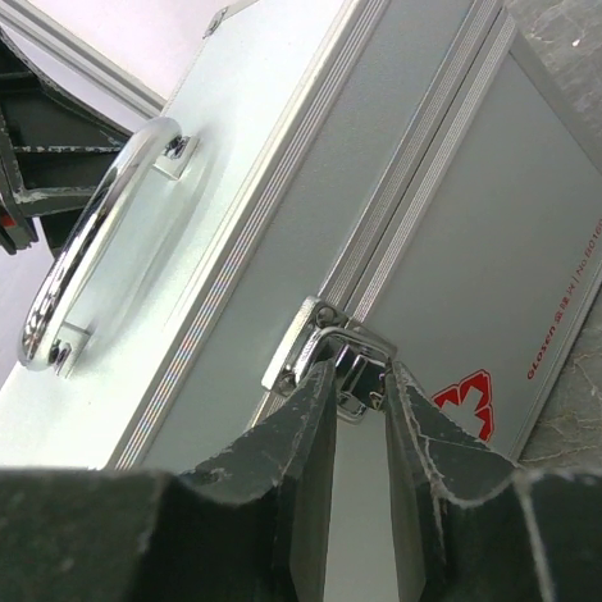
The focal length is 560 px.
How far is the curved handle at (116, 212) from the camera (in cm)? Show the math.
Actual size ~ 9.1 cm
Edges: (32, 368), (168, 117)
Size in pixels = sqrt((168 - 32)**2 + (368 - 117)**2) = 285 px
Depth = focal length * actual size / size in pixels = 560 * 9.1 / 285 = 17.9 cm
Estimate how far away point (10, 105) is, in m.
0.255
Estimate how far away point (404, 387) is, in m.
0.121
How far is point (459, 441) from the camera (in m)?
0.091
